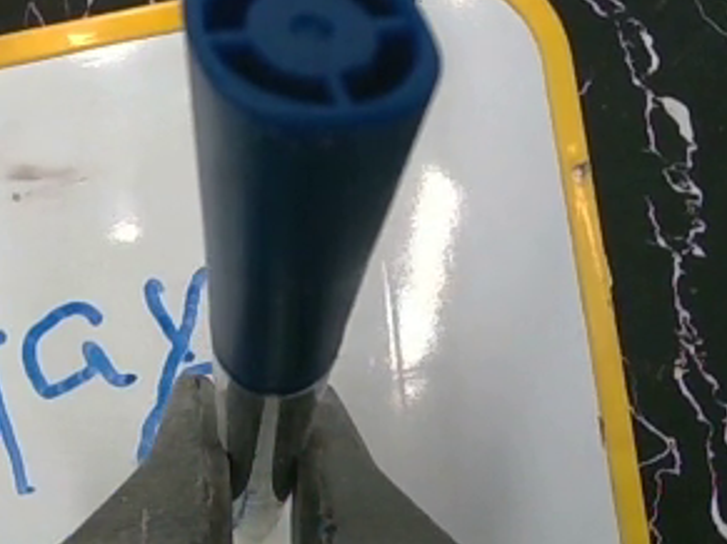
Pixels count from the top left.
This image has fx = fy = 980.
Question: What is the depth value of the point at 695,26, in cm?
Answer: About 46.5 centimeters from the camera.

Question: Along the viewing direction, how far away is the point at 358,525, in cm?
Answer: Approximately 9.0 centimeters.

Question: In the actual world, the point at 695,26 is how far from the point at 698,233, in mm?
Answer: Around 120 millimeters.

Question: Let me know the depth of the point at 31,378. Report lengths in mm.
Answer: I'd estimate 191 millimeters.

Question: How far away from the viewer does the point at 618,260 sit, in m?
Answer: 0.394 meters from the camera.

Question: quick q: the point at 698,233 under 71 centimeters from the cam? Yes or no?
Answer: Yes

